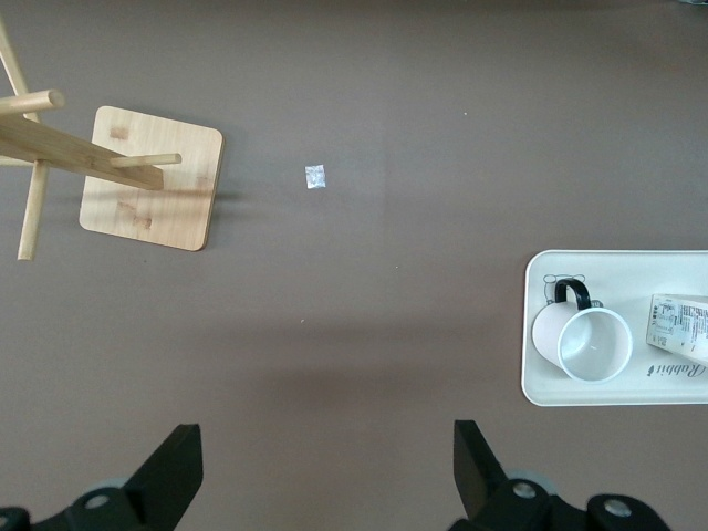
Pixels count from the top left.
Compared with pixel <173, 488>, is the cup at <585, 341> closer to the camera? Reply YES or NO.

NO.

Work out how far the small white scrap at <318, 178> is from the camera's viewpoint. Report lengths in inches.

Roughly 22.4 inches.

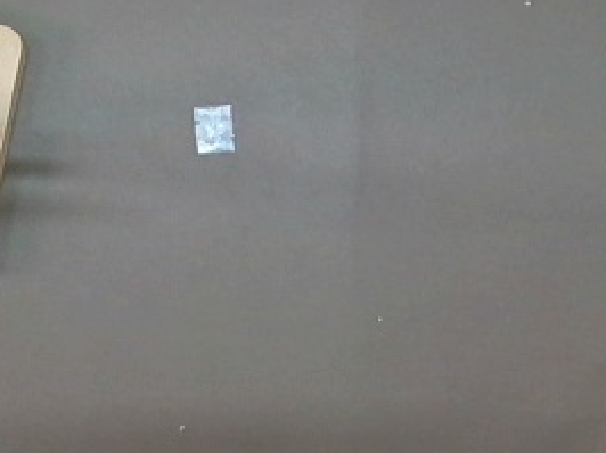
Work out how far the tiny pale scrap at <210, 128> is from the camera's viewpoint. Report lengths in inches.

Roughly 22.6 inches.

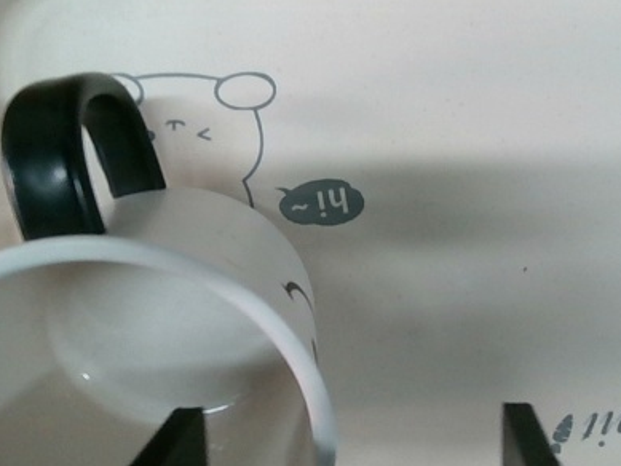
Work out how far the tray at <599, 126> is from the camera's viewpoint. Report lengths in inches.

Roughly 8.2 inches.

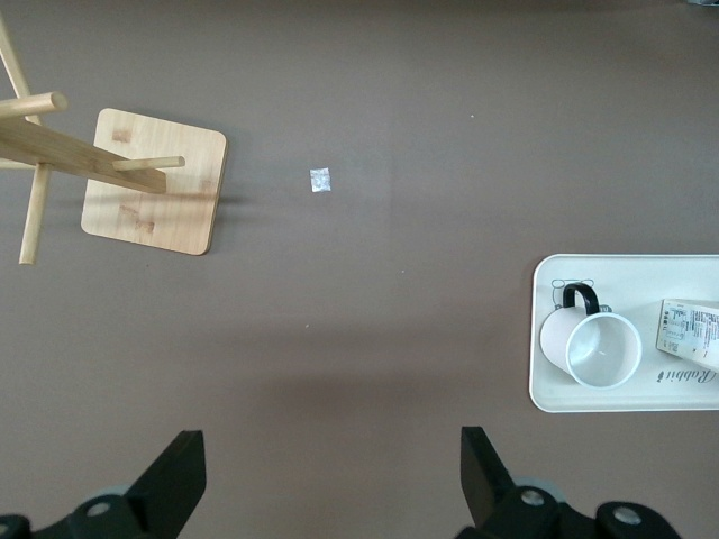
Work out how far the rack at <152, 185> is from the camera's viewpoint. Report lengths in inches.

Roughly 20.3 inches.

